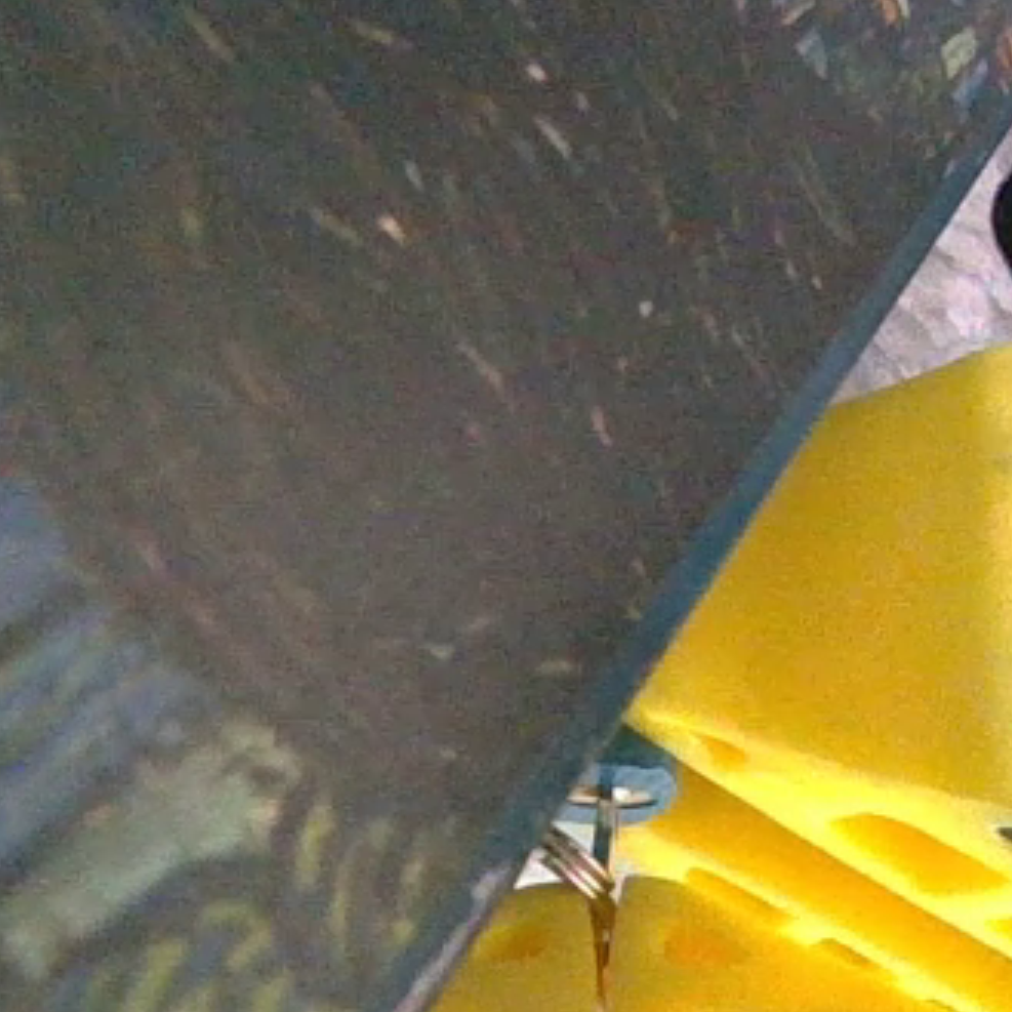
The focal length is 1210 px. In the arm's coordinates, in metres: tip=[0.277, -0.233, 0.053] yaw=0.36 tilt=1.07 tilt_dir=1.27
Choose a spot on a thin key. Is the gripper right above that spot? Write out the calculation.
Thin key: at (598, 933)
Going straight down, the gripper lands at: (598, 957)
Gap right in the picture ≈ -0.010 m
Gap up in the picture ≈ 0.003 m
Picture right, in the arm's axes = (cos(yaw), sin(yaw)) = (cos(0.36), sin(0.36)) = (0.936, 0.352)
Picture up, in the arm's axes = (-sin(yaw), cos(yaw)) = (-0.352, 0.936)
Move = gap right × picture right + gap up × picture up = -0.010 × (0.936, 0.352) + 0.003 × (-0.352, 0.936) = (-0.010, -0.001) m
Goal = tip + move = (0.277, -0.233) + (-0.010, -0.001) = (0.267, -0.234) m
Length of the move = √((-0.010)² + (-0.001)²) = 0.010 m
Lined up (within 0.02 m)? 0.010 < 0.02, so yes
